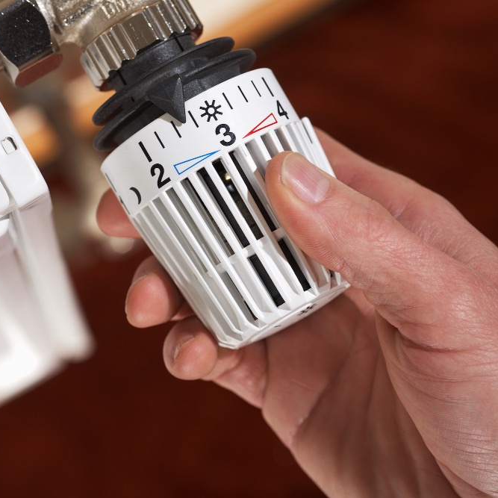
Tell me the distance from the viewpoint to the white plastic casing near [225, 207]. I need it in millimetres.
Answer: 209 mm.
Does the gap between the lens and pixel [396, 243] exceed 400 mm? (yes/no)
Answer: No.
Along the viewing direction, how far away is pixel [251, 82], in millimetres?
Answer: 210 mm.
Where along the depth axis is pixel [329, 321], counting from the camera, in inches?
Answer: 11.6 in.
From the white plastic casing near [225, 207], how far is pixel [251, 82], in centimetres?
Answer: 3.0 cm.
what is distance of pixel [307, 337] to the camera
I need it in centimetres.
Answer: 29.6 cm.
